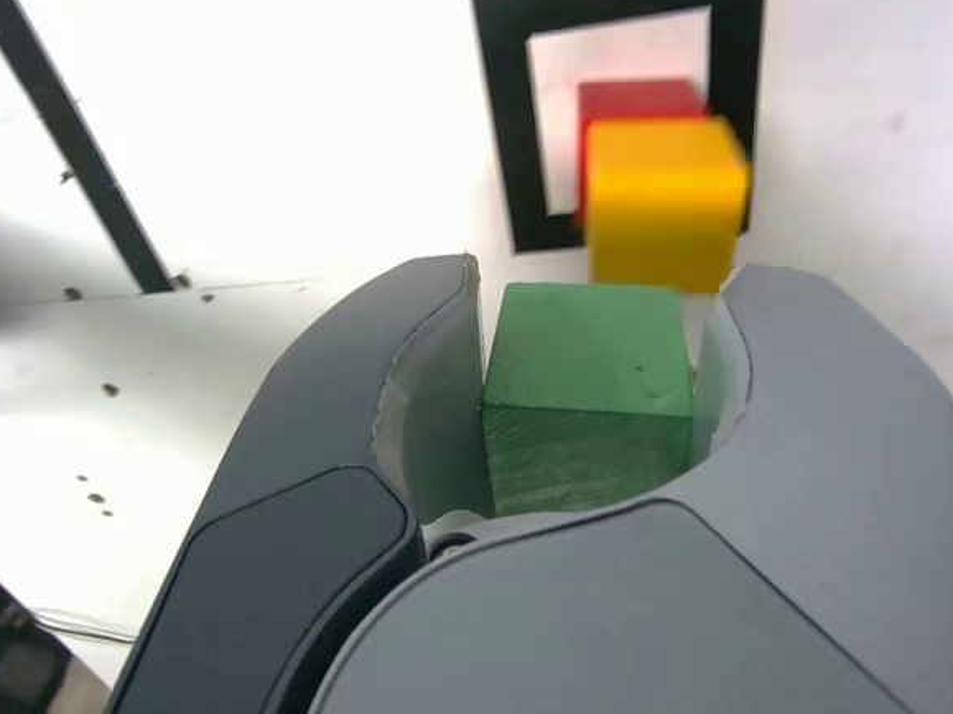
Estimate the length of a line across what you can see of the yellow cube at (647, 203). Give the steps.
True size ≈ 4.2 cm
Endpoints: (586, 202), (746, 207)
Size in the image = √((746 - 586)² + (207 - 202)²) = 160 px
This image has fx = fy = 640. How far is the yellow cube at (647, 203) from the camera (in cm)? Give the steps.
Distance from the camera = focal length × true size / size in the image = 640 × 4.2 / 160 = 16.8 cm
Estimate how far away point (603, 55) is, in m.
0.227
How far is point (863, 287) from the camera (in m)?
0.269
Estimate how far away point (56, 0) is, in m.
0.239
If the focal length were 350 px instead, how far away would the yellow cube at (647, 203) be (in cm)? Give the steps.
Distance from the camera = focal length × true size / size in the image = 350 × 4.2 / 160 = 9.2 cm
